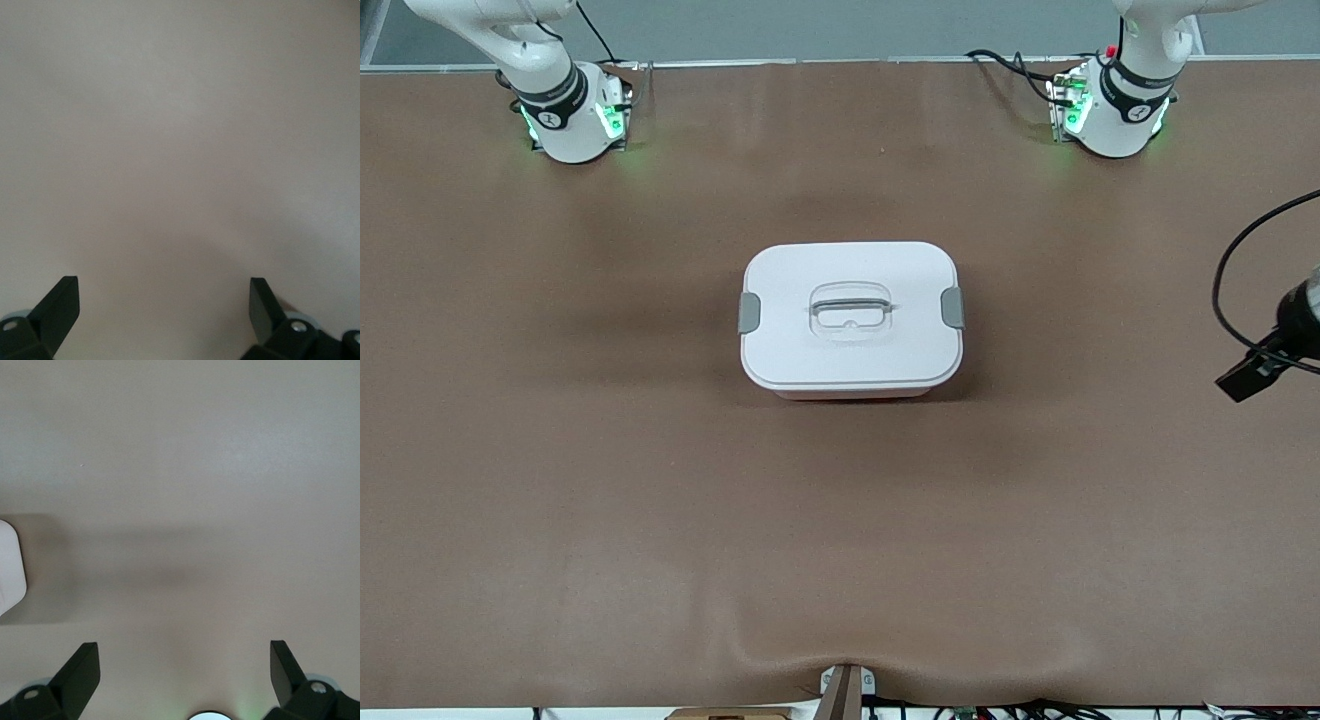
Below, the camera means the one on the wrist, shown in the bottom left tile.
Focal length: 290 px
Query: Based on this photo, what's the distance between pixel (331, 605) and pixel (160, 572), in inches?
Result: 15.1 inches
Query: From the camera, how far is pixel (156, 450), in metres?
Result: 0.597 metres
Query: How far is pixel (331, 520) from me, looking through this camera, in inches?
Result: 22.7 inches
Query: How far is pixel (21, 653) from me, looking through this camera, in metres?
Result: 0.737 metres
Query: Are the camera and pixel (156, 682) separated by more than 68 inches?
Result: Nope
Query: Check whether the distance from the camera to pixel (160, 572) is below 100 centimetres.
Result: Yep
